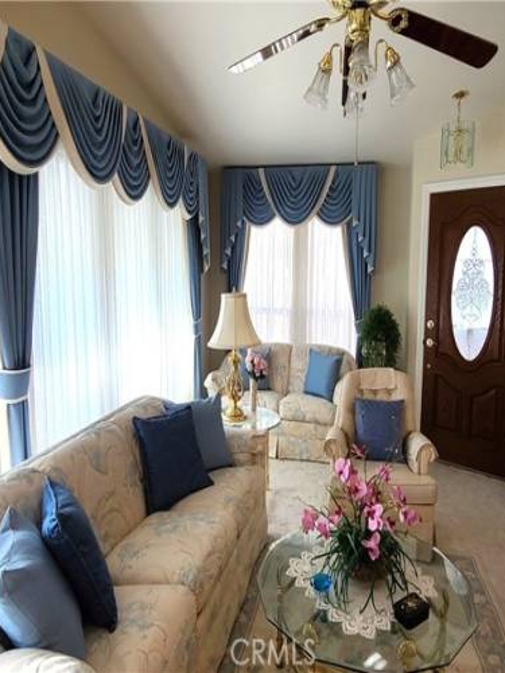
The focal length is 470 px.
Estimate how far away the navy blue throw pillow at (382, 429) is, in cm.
289.3
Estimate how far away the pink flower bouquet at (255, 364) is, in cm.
394.2
